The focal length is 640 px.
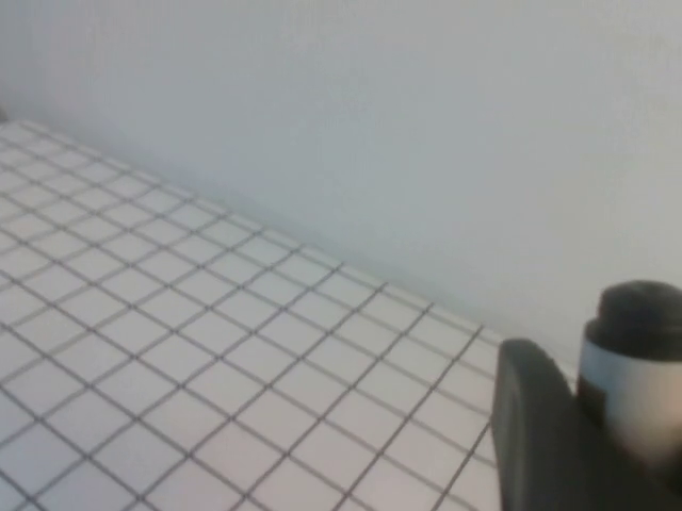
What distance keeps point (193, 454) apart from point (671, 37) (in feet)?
1.237

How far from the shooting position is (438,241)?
52.9 cm

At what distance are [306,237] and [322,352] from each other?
5.91 inches

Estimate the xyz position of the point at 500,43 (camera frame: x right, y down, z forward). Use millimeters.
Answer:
(110, -144, 425)

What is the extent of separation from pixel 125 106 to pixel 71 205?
4.41 inches

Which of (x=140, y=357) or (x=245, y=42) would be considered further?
(x=245, y=42)

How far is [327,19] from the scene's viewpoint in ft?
1.574

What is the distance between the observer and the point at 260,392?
17.56 inches

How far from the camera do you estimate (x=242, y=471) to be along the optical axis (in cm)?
39.3

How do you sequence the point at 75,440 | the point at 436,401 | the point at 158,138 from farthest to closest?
the point at 158,138
the point at 436,401
the point at 75,440

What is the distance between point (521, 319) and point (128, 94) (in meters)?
0.424

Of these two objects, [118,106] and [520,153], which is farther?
[118,106]

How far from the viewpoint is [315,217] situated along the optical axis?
23.05 inches

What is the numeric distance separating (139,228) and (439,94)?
304 millimetres

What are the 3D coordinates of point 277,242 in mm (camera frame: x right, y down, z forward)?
(-51, -19, 601)

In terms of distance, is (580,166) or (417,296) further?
(417,296)

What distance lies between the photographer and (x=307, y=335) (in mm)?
499

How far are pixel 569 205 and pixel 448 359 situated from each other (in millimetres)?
146

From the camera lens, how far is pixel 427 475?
0.405 metres

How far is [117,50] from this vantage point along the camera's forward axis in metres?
0.610

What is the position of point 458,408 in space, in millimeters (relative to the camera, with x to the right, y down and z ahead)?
(90, 104, 459)

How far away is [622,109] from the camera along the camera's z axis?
0.404 metres

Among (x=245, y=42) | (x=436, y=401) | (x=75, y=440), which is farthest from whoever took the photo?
(x=245, y=42)
